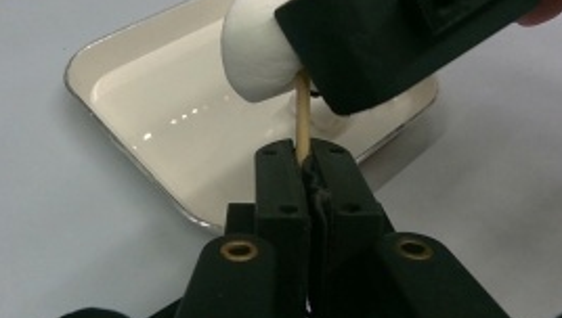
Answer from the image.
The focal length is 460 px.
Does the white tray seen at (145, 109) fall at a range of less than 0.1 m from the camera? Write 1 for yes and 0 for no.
0

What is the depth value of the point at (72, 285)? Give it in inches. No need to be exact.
7 in

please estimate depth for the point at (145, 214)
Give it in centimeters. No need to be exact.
20 cm

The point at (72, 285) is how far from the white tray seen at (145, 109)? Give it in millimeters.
98 mm

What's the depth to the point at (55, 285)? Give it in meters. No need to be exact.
0.17 m

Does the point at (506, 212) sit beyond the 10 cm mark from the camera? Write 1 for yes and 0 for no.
1

